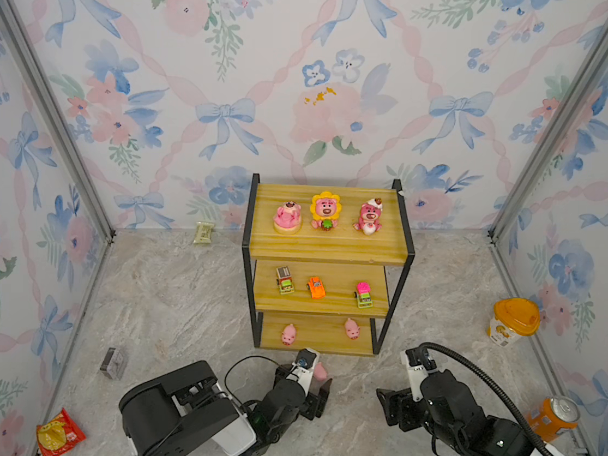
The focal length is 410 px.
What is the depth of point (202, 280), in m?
1.12
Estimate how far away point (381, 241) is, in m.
0.75
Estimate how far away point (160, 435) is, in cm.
47.6
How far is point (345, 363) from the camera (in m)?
0.96
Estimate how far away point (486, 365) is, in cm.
96.8
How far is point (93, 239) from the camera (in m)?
1.20
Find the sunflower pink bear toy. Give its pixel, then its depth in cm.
(325, 207), 72.2 cm
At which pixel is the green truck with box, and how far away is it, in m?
(283, 275), 0.855 m
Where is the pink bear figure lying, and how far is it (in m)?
(369, 217), 0.716 m
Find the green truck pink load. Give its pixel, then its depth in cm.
(363, 293), 83.7 cm
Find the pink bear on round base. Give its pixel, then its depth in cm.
(289, 219), 72.8 cm
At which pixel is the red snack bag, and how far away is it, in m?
(61, 434), 0.822 m
